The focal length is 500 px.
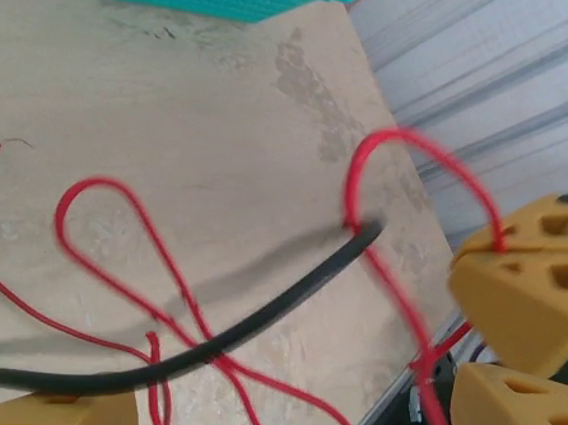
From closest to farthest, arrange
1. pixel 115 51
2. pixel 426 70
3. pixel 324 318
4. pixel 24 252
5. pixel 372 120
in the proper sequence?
pixel 24 252 → pixel 115 51 → pixel 324 318 → pixel 372 120 → pixel 426 70

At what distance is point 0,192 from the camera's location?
0.276m

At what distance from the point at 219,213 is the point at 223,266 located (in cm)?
4.4

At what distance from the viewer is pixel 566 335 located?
0.411 ft

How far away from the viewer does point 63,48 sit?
1.104 ft

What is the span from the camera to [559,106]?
2.115 ft

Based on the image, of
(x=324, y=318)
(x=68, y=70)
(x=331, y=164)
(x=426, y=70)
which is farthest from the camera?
(x=426, y=70)

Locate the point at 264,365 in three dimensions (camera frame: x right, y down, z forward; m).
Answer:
(-0.015, 0.116, 0.377)

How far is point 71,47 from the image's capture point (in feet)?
1.123

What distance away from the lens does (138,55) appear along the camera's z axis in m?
0.386

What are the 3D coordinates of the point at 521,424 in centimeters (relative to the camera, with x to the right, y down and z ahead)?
(3.3, 2.9, 6.8)

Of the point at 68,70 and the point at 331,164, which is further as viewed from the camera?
the point at 331,164

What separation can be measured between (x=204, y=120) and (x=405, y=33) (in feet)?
1.467

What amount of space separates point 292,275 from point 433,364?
0.210 metres

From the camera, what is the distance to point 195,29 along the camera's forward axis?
17.60 inches

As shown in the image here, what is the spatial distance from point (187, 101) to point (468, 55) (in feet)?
1.512

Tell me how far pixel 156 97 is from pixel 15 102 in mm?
109

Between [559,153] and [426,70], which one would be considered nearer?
[559,153]

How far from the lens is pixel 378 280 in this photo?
53.4 cm

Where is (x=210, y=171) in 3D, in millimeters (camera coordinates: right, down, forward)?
(-59, -34, 403)

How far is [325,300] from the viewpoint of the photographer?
455 mm

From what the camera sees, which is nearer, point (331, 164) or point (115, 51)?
point (115, 51)

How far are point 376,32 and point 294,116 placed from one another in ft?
1.075
